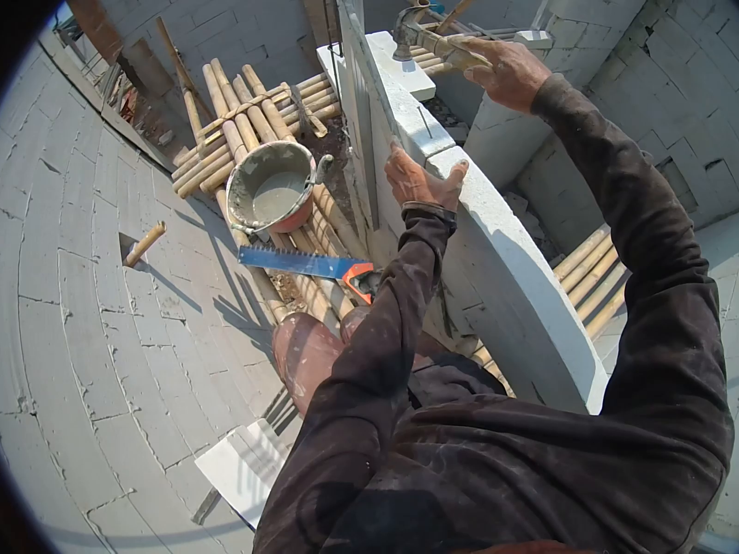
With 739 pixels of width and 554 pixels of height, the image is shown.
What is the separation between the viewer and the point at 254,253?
0.92 metres

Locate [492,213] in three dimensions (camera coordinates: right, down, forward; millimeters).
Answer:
(209, -110, 444)

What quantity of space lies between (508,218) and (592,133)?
0.25 meters

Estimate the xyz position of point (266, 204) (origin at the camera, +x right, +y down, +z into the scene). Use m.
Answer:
(-0.340, -0.235, 0.868)

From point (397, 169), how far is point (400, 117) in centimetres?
15.0

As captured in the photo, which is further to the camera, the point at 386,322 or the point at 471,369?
the point at 471,369

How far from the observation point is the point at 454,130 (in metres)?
2.94

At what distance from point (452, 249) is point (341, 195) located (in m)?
2.34

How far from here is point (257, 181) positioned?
3.458 feet

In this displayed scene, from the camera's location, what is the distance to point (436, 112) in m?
2.81

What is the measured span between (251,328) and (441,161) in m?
1.87

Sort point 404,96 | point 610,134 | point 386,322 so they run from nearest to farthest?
point 610,134 < point 386,322 < point 404,96

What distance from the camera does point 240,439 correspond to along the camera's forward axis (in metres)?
0.71

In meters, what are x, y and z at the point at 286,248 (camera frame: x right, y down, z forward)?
(-0.275, -0.095, 0.913)

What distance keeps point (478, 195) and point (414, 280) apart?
0.20 metres

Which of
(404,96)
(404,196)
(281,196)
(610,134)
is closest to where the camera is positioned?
(610,134)

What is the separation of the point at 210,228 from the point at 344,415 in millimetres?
2416

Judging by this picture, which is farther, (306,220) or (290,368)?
(306,220)

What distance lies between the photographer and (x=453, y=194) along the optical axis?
1.332 ft

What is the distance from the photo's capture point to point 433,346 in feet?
2.04

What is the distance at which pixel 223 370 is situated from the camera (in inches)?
52.07

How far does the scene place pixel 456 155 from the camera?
0.47 meters
